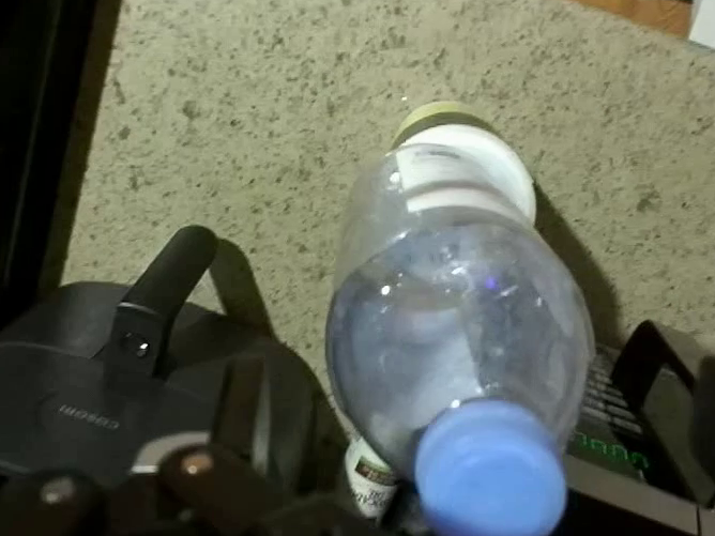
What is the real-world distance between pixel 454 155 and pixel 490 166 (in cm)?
2.1

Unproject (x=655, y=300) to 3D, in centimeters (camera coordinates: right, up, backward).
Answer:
(23.5, -2.6, -62.7)

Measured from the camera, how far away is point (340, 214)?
0.623 meters

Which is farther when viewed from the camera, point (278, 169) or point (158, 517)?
point (278, 169)

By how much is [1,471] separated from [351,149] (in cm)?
34.5

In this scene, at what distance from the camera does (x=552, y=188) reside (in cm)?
60.9

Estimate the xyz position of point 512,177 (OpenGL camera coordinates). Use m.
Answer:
(0.077, 0.045, -0.399)

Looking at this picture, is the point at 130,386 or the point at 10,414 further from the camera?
the point at 130,386

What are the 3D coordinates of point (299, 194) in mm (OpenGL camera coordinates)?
(-46, 58, -621)

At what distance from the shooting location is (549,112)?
1.950ft

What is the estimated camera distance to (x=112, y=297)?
1.984 feet

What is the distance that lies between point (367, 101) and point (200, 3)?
14.2 centimetres

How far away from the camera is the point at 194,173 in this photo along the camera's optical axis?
2.038 ft

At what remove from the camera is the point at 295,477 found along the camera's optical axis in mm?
551

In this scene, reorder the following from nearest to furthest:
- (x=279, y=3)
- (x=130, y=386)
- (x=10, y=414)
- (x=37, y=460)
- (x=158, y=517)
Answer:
(x=158, y=517)
(x=37, y=460)
(x=10, y=414)
(x=130, y=386)
(x=279, y=3)

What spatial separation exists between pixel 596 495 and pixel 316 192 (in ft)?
1.103

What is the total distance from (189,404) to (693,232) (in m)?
0.399

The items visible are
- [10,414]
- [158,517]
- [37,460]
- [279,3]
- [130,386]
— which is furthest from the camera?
[279,3]

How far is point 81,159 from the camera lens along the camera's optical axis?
62.3cm

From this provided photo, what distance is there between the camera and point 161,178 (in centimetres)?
62.4

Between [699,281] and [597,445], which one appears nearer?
[597,445]

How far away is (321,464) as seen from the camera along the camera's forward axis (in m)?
0.677

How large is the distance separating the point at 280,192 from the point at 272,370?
14.1 centimetres
